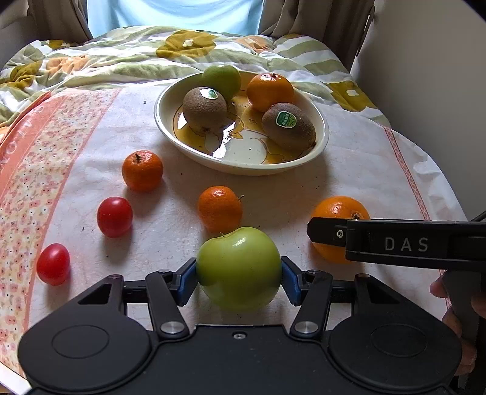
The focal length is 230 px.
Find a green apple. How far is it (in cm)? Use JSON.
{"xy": [238, 269], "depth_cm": 11.6}
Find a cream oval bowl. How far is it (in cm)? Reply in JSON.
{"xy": [243, 166], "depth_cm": 18.6}
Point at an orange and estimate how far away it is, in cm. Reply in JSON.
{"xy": [269, 91], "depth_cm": 24.7}
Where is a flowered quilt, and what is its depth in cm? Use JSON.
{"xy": [152, 58], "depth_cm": 71.1}
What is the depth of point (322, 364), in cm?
4.6
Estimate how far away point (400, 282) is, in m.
0.188
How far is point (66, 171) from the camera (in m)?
0.198
